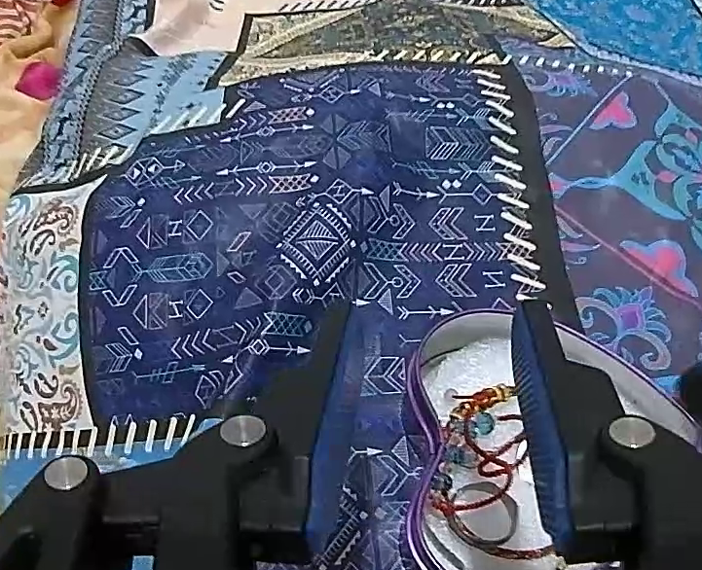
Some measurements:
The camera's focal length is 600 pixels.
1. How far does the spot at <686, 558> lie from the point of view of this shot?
5.9 centimetres
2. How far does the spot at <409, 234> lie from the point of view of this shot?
25.2 centimetres
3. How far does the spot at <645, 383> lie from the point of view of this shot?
18.6 centimetres
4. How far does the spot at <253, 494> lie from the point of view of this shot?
8.0 centimetres
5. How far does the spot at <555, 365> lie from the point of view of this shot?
10.0 centimetres
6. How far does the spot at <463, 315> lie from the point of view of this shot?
20.2 centimetres
